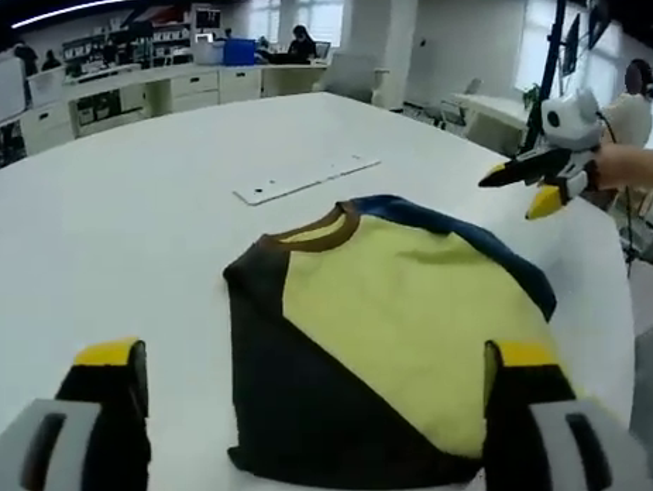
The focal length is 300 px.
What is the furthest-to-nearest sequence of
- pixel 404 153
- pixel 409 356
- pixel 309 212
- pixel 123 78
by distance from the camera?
pixel 123 78 > pixel 404 153 > pixel 309 212 > pixel 409 356

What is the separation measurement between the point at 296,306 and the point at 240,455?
14.0cm

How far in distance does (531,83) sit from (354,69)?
2.926m

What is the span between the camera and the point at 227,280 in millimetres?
279

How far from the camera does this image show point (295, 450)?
6.36 inches

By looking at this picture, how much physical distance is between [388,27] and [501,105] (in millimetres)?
2079

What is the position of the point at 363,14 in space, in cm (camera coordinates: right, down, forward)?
(57.8, -327.8, 330.8)

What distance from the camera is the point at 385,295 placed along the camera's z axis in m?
0.287

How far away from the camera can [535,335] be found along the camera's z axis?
239 millimetres

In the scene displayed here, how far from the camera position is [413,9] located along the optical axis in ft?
10.603

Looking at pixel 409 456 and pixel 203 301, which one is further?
pixel 203 301

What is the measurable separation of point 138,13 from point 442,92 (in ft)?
20.152

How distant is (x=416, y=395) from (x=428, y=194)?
357 mm

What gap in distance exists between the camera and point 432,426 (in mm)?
183

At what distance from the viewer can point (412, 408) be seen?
197 millimetres

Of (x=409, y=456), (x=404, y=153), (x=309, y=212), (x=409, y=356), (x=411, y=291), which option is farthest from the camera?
(x=404, y=153)

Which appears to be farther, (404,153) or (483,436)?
(404,153)

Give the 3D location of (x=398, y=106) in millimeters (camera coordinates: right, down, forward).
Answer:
(1123, -2095, 4101)

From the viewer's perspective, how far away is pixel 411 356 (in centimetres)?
23.8

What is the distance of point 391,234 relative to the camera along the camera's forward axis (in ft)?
1.185

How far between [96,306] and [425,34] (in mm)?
5387

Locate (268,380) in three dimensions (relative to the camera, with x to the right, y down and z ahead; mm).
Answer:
(-41, 100, 201)

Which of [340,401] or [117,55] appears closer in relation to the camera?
[340,401]
